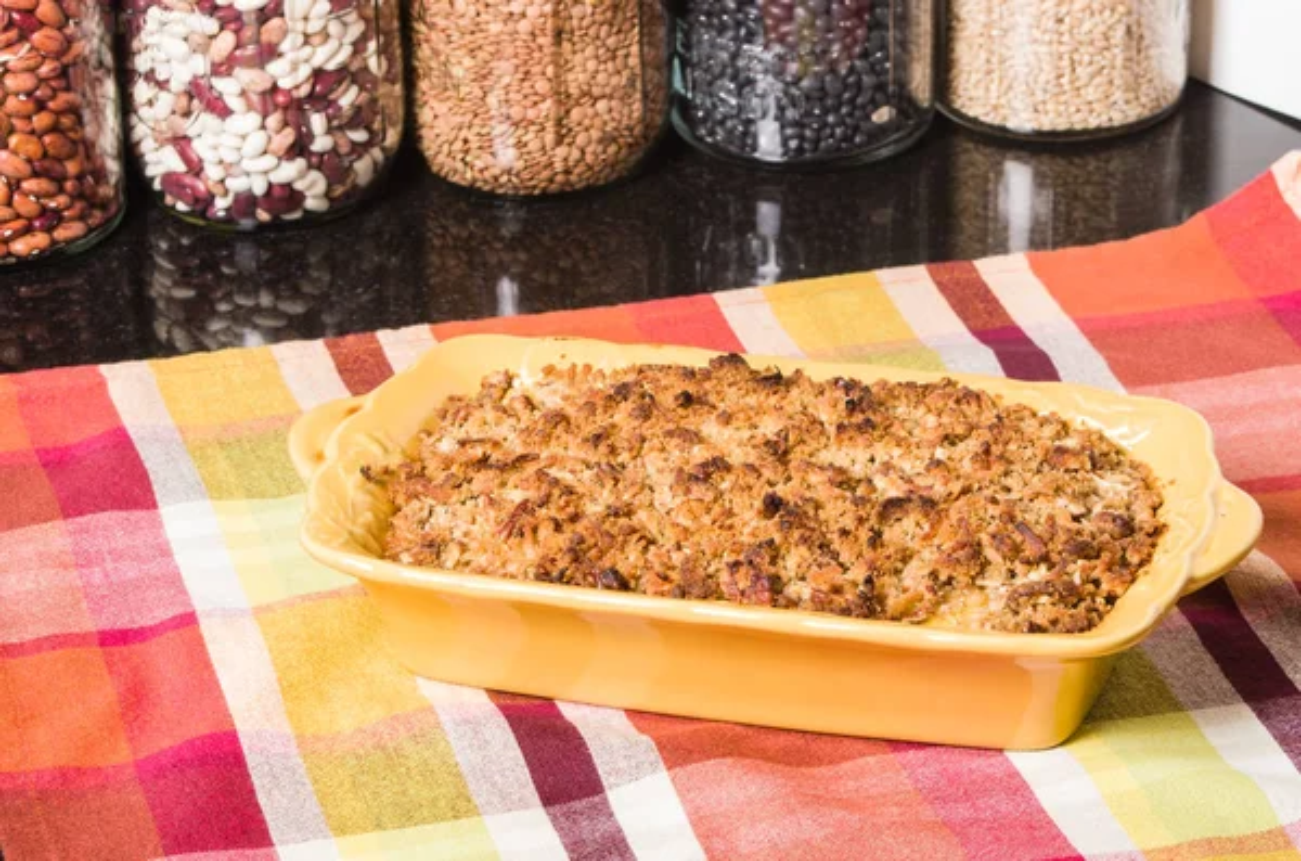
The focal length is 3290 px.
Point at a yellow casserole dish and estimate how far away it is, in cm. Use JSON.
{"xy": [753, 636], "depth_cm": 113.5}
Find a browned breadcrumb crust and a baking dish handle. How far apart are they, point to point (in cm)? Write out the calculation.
Browned breadcrumb crust: at (779, 493), depth ≈ 119.5 cm
Baking dish handle: at (1226, 536), depth ≈ 116.7 cm
Difference in the image plane ≈ 15.8 cm
Depth difference = 119.5 − 116.7 = 2.8 cm
Distance = √(difference in the image plane² + depth difference²) = √(15.8² + 2.8²) = 16.0 cm
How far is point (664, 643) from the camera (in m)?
1.156
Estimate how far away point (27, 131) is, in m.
1.527
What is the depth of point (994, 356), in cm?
147.5
